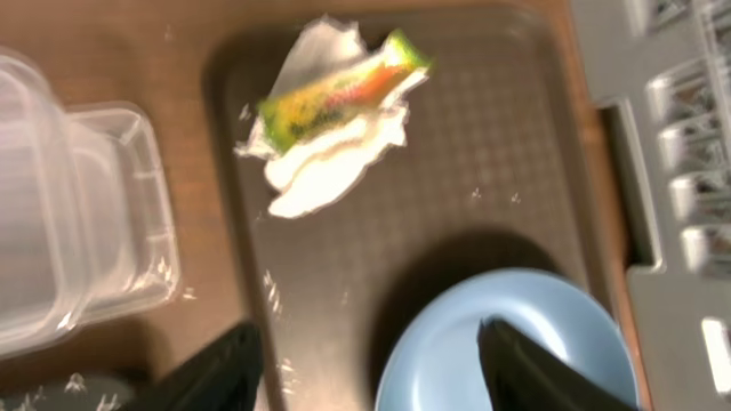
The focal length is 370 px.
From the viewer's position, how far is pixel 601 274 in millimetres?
328

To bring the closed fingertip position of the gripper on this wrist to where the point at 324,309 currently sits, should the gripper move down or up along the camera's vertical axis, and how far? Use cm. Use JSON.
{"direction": "down", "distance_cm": 4.5}

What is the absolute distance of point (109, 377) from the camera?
0.25 meters

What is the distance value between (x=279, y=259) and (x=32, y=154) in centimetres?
18.4

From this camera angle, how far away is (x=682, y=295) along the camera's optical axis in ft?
0.96

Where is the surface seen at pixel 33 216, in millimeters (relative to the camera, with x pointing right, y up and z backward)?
(-227, -7, -250)

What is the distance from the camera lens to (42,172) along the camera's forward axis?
10.01 inches

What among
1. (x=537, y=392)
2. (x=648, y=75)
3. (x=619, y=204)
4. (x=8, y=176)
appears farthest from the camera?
(x=619, y=204)

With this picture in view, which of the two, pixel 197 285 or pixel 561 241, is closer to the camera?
pixel 197 285

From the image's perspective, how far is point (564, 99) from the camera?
13.26 inches

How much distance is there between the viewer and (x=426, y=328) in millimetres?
282

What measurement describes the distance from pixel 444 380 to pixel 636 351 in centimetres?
18.7

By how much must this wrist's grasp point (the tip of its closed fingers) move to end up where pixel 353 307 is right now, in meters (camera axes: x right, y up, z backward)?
(-0.010, -0.045, -0.192)

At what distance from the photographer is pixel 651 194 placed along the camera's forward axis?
0.30 meters

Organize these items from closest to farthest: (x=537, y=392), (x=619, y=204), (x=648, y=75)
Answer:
(x=537, y=392) < (x=648, y=75) < (x=619, y=204)

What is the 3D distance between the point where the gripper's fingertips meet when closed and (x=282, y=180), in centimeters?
18.8

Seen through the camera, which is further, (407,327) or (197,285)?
(407,327)

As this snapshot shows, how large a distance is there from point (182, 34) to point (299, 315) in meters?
0.23

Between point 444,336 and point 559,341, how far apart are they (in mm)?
98

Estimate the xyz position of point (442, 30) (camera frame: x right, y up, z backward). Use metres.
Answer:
(0.064, 0.151, -0.317)

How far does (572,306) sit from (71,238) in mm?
371

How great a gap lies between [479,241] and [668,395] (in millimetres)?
216

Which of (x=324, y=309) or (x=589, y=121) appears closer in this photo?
(x=324, y=309)

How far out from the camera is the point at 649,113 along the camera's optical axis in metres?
0.29

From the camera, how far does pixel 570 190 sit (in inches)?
12.99

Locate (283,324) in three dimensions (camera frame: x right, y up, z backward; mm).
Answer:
(-63, -89, -276)

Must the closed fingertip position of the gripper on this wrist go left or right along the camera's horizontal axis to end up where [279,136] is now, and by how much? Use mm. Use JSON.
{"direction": "left", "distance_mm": 60}
